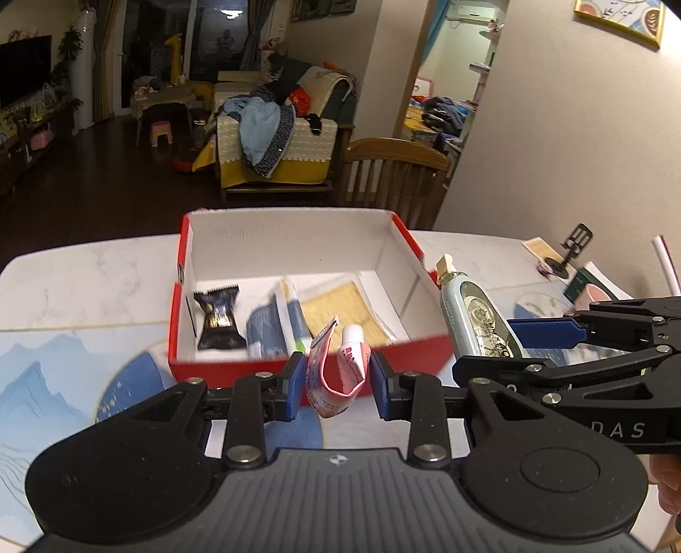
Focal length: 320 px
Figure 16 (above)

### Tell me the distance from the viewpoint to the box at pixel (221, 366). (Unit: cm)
22

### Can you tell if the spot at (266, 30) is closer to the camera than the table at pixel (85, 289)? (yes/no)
No.

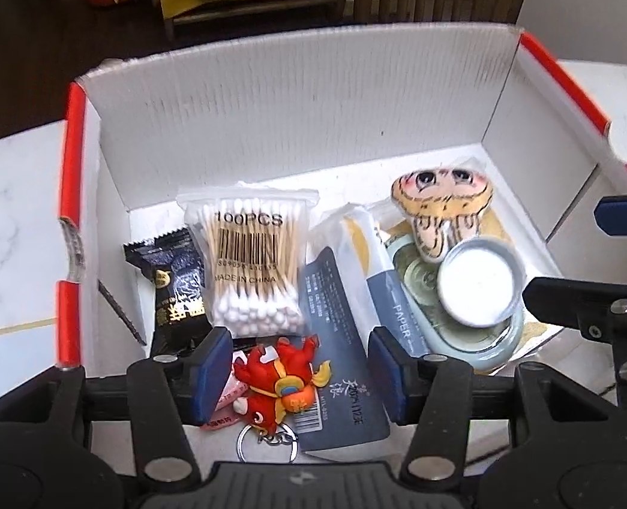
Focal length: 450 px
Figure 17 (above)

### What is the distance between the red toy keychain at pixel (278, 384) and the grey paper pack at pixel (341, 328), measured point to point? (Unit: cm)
4

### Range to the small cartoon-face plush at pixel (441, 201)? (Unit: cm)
21

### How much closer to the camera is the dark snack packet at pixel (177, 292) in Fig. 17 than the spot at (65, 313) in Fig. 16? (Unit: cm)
10

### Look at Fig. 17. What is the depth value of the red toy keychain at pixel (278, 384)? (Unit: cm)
19

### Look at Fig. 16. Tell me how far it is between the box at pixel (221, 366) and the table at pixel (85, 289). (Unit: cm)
32

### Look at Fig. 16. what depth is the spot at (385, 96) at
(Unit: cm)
178

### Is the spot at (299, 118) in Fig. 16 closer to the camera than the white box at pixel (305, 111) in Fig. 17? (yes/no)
No.

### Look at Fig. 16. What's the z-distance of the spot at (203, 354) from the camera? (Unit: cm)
33

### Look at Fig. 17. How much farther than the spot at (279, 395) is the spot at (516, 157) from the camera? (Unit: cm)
11

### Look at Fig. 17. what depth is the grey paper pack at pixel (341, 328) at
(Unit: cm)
20

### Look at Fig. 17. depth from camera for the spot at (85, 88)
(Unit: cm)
20

